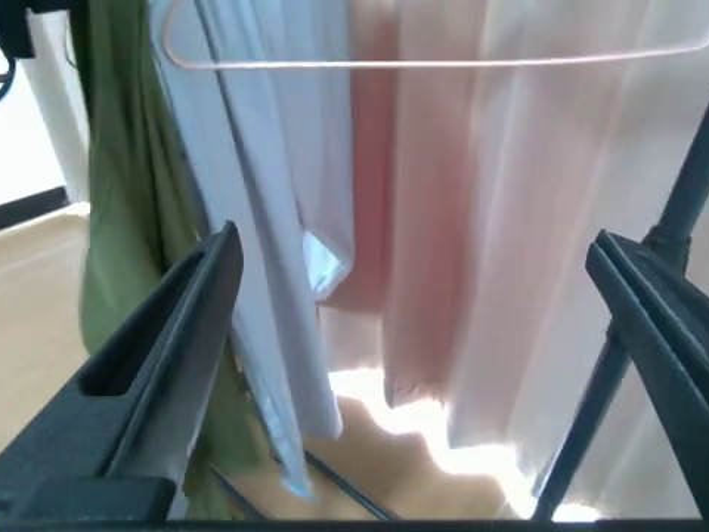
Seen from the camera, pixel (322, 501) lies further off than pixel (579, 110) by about 43 centimeters.
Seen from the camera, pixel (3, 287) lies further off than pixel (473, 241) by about 73 centimeters.
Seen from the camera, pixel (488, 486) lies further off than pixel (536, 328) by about 22 centimeters.
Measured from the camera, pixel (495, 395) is 79 centimeters away.
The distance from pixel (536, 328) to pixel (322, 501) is 55 centimeters.
